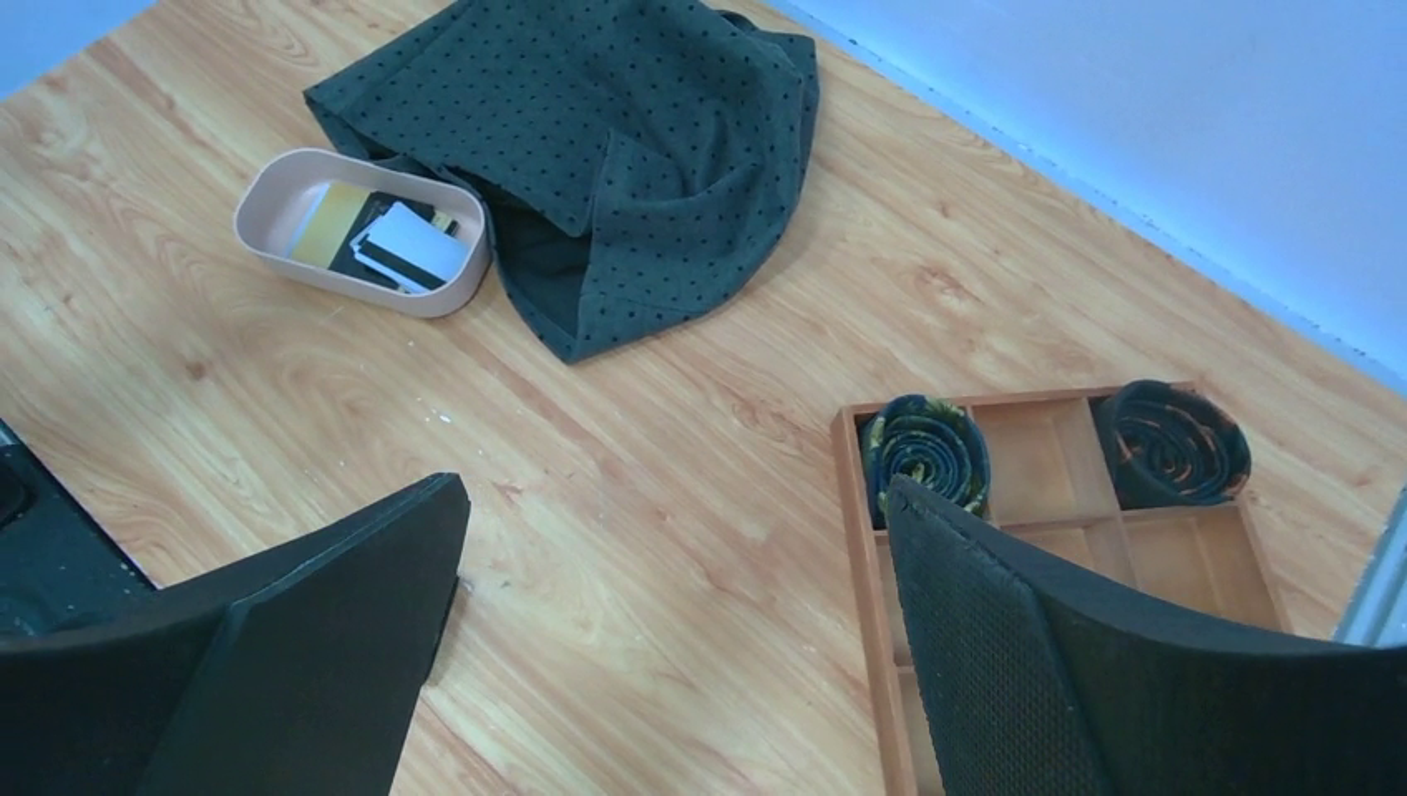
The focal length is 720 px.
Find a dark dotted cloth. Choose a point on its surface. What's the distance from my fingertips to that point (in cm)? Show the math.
Where the fingertips would meet: pixel (668, 488), depth ≈ 14.9 cm
Dark dotted cloth: pixel (1170, 438), depth ≈ 47.4 cm
Forward = object depth − fingertip depth = 47.4 − 14.9 = 32.5 cm
Right of the fingertips ≈ 32.3 cm
Down from the fingertips ≈ 1.0 cm
Straight-line distance = √(forward² + right² + down²) = √(32.5² + 32.3² + 1.0²) = 45.8 cm
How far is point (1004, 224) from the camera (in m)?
0.604
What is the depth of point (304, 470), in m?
0.515
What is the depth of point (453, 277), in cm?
52.9
